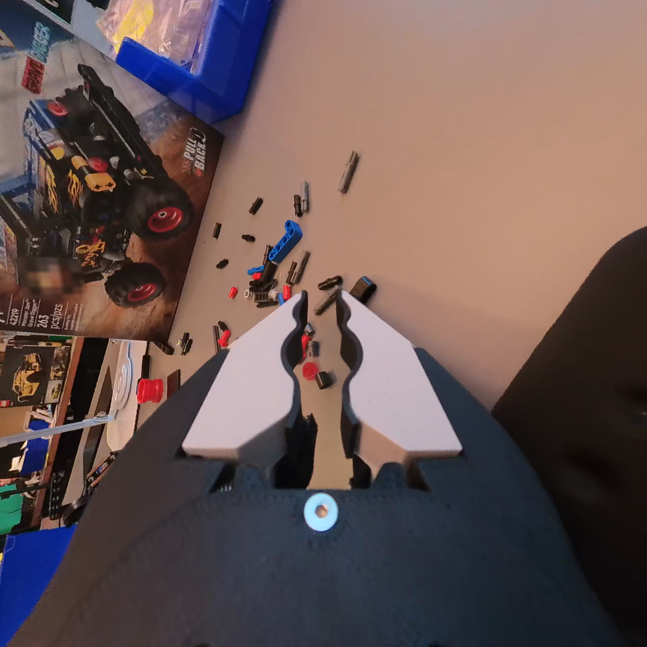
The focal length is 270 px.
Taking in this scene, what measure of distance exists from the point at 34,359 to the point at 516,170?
225.7 centimetres

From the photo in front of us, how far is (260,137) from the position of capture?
25.4cm

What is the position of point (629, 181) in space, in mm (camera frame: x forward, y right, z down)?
(84, 95, -44)

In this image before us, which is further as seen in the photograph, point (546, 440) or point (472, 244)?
point (472, 244)

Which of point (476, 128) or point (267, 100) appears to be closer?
point (476, 128)

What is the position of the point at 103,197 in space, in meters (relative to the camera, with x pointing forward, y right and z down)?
(0.264, -0.214, -0.123)

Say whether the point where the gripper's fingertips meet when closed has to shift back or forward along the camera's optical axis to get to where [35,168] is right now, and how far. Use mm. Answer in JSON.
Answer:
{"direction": "forward", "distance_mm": 79}

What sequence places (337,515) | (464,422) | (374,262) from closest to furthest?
(337,515) < (464,422) < (374,262)

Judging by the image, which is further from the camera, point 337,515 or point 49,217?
point 49,217

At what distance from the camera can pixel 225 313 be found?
254 mm

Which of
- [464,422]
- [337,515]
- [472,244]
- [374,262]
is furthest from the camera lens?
[374,262]

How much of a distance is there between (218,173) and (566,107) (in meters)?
0.313

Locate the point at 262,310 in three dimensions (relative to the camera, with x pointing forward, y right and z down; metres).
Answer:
(0.214, -0.049, -0.010)

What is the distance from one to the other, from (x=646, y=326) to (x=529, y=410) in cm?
3.3

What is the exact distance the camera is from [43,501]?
1863mm

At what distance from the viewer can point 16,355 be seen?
4.896 ft

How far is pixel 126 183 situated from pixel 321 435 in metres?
0.306

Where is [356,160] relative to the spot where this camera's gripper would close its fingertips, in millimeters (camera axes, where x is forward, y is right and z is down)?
(13, 20, -83)

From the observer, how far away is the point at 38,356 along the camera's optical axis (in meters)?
1.554

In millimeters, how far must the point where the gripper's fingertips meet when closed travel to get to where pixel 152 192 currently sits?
257

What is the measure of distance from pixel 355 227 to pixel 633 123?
0.108 metres

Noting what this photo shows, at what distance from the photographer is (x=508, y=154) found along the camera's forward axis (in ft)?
0.355

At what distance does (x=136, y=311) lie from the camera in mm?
317

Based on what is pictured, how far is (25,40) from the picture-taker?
20.6 centimetres

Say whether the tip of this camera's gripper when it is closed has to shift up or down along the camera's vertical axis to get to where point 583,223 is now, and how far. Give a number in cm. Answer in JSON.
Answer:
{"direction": "up", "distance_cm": 1.8}

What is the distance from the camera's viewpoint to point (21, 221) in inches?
9.30

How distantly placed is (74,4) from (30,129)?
802.6 cm
